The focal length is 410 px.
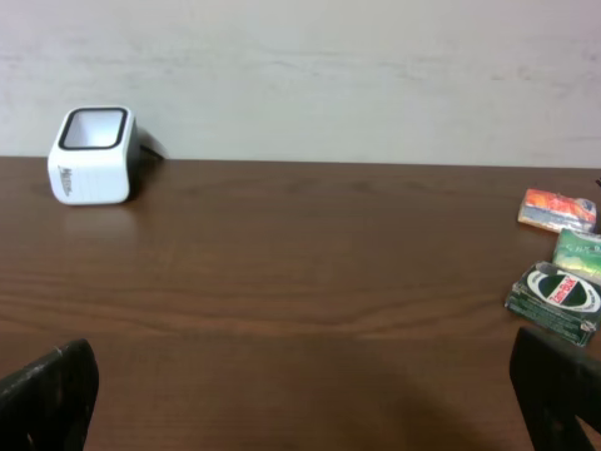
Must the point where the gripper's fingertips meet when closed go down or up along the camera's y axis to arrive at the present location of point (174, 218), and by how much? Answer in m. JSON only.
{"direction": "up", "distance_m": 0.042}

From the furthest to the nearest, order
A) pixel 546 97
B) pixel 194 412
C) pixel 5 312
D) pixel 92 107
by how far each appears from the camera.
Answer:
pixel 546 97, pixel 92 107, pixel 5 312, pixel 194 412

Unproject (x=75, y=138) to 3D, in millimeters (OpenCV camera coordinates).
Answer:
(-272, -105, 485)

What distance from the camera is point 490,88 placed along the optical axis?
0.562 meters

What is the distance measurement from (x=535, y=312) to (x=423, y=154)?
32.5cm

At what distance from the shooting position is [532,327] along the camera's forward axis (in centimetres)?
34.1

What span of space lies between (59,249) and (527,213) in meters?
0.518

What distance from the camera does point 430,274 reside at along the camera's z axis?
39.5 centimetres

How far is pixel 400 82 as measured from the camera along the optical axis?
0.557m

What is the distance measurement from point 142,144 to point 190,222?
21.2cm

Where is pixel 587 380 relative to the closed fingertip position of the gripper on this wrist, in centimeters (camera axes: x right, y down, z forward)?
(5.1, -0.7, -2.4)

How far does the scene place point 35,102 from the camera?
22.29 inches

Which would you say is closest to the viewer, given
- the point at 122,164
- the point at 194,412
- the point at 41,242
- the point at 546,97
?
the point at 194,412

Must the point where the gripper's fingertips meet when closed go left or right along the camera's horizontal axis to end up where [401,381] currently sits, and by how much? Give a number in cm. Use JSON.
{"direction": "right", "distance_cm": 7.3}

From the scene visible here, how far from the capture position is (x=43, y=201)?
1.626 feet

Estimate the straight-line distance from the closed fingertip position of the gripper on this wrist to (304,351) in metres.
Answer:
0.225

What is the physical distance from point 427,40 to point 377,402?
457 mm

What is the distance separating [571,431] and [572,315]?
0.968 feet

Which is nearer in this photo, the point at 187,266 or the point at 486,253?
the point at 187,266

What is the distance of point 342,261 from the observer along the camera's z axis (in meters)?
0.410

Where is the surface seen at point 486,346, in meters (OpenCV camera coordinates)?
(0.147, 0.095, 0.321)

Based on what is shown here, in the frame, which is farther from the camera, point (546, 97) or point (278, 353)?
point (546, 97)

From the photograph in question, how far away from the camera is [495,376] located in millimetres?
297

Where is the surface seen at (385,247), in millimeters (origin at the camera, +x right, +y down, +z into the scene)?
(89, 23, 433)

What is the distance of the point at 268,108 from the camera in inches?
22.58

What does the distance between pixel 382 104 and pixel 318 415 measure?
1.433 feet

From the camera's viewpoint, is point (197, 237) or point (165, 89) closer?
point (197, 237)
